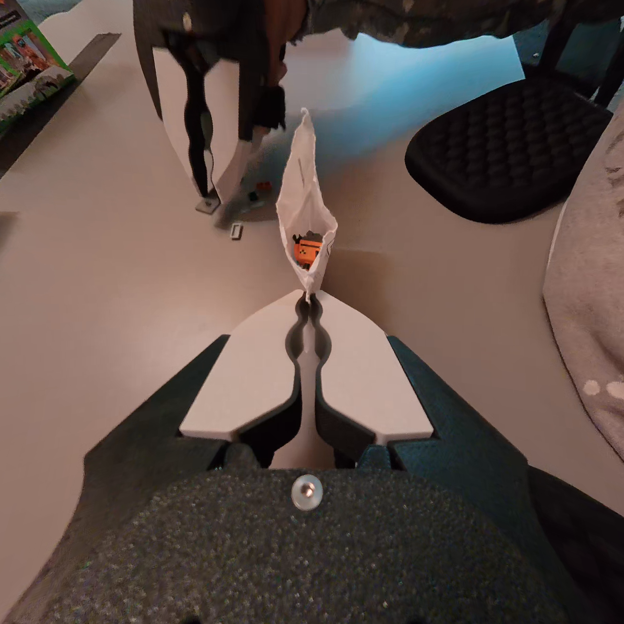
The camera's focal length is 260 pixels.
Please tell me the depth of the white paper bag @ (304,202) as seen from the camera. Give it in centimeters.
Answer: That's 13.5 cm.
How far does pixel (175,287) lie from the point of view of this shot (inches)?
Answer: Somewhere near 8.5 in.
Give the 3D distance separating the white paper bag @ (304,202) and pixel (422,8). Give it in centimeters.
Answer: Looks like 21.1 cm.
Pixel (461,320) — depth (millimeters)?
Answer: 184 mm, roughly.
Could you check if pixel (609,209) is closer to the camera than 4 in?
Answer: No
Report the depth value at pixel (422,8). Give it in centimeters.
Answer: It's about 20.2 cm away.
